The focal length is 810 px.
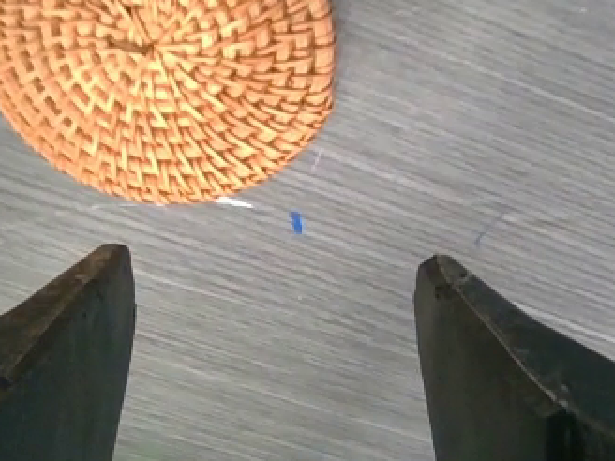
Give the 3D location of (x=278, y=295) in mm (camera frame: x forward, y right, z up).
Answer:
(264, -10, -20)

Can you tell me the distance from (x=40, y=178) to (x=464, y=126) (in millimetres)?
126

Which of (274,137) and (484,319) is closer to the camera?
(484,319)

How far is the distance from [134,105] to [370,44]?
0.066 metres

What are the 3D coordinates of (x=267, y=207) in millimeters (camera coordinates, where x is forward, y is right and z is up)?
(243, -12, 7)

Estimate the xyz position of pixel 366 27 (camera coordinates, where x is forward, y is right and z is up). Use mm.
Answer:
(208, 15, 53)

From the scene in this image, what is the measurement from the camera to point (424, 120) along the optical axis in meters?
0.223

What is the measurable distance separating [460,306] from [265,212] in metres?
0.136

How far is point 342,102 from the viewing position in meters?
0.221

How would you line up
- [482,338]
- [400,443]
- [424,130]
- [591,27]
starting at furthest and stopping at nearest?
[400,443] → [424,130] → [591,27] → [482,338]

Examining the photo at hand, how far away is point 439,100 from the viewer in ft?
0.719

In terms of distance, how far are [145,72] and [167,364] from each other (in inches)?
4.51

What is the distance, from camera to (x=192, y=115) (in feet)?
0.720

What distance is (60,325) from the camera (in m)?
0.105

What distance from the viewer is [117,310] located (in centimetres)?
13.4

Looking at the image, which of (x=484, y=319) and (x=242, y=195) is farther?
(x=242, y=195)

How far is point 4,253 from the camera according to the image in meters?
0.260

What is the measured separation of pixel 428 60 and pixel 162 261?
0.346 ft

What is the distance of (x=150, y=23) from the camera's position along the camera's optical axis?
0.204 meters

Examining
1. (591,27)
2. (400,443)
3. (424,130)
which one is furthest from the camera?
(400,443)

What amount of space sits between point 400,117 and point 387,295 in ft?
0.211

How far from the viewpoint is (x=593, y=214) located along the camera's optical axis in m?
0.238

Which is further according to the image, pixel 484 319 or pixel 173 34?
pixel 173 34
